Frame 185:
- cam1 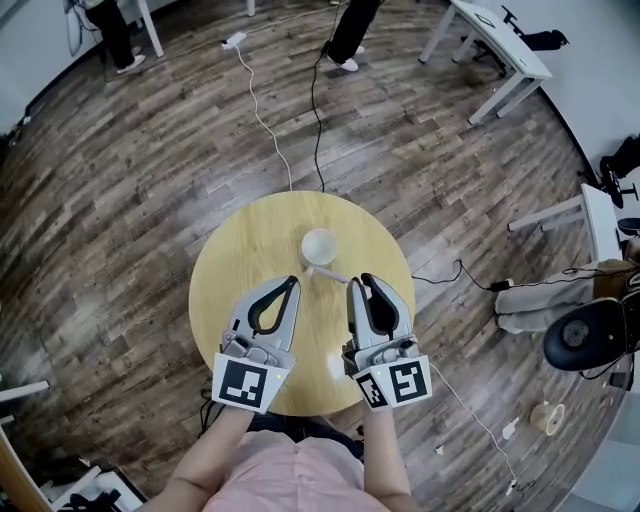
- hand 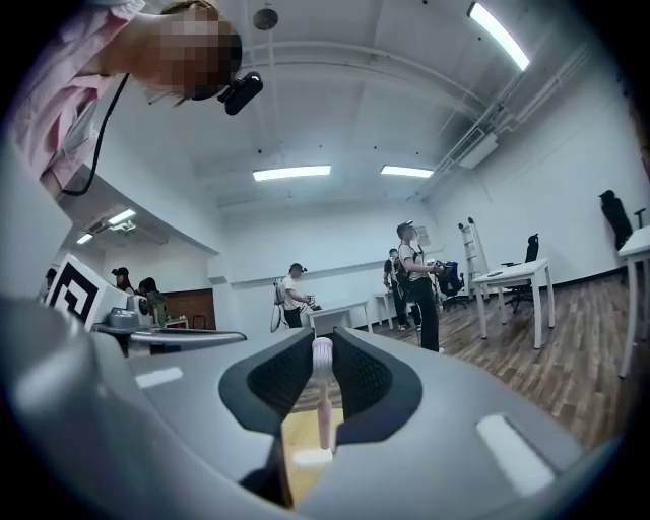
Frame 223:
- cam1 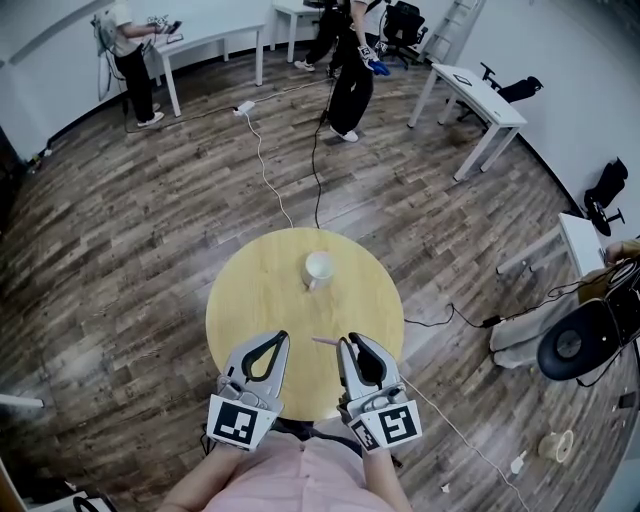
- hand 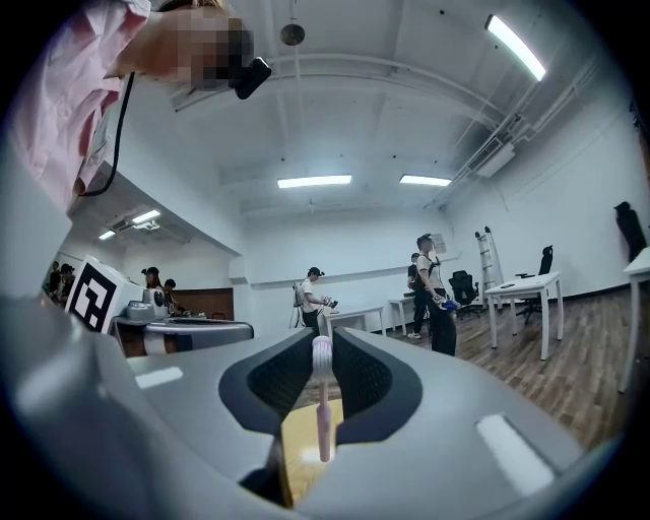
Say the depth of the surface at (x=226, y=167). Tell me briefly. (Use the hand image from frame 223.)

Around 2.28m.

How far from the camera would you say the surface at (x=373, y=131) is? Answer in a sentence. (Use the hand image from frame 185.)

It's roughly 2.15m from the lens.

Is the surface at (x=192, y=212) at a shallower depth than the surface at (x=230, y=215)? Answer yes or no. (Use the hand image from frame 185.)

Yes.

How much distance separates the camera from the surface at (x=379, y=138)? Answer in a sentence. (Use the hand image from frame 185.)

The surface at (x=379, y=138) sits about 2.29m away.

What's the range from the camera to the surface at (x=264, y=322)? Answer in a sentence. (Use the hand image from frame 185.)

That's 2.90m.

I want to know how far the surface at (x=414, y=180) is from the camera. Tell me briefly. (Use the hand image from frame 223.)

Depth: 2.37m.

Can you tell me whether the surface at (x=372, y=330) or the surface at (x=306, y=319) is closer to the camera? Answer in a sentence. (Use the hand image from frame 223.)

The surface at (x=306, y=319) is nearer the lens.

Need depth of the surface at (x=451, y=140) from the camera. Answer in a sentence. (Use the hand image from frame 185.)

Its depth is about 2.20m.

